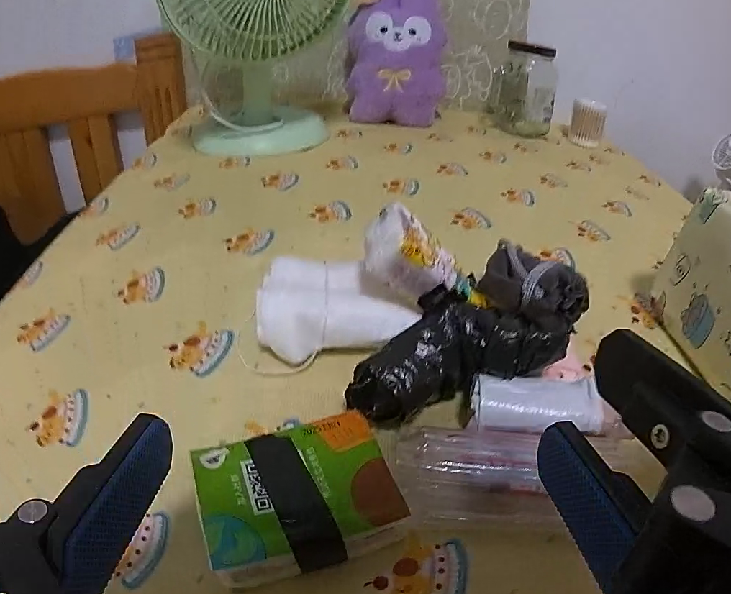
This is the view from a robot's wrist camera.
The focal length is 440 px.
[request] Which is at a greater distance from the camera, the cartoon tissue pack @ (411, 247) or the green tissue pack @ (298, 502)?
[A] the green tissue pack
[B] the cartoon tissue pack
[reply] B
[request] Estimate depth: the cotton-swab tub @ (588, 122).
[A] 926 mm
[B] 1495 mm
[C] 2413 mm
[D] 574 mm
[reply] D
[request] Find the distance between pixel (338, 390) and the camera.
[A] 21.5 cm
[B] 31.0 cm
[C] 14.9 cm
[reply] A
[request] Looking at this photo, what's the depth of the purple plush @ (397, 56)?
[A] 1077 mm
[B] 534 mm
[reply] B
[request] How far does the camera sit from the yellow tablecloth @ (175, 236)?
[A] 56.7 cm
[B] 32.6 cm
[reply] B
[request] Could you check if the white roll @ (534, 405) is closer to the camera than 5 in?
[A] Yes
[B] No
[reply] B
